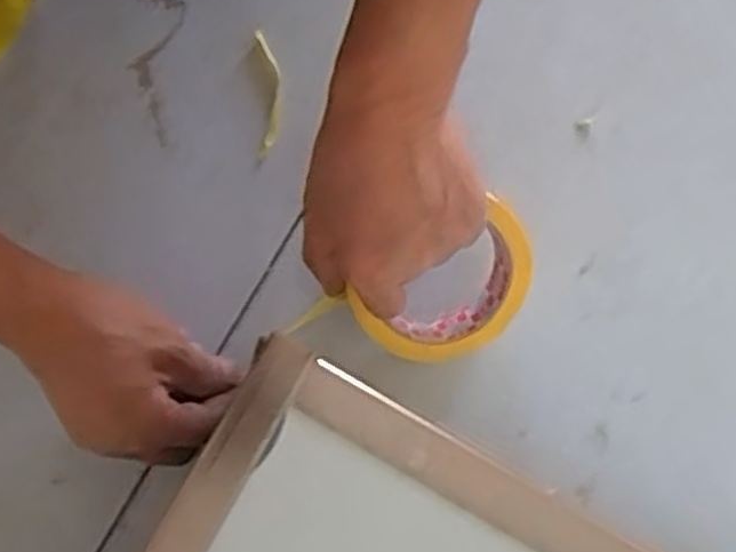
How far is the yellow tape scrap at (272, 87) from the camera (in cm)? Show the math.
Opposite edges: (258, 30), (264, 159)
True size ≈ 8.1 cm
Apparent size = √((264 - 258)² + (159 - 30)²) = 129 px
Focal length ≈ 890 px
Distance = focal length × true size / apparent size = 890 × 8.1 / 129 = 55.9 cm
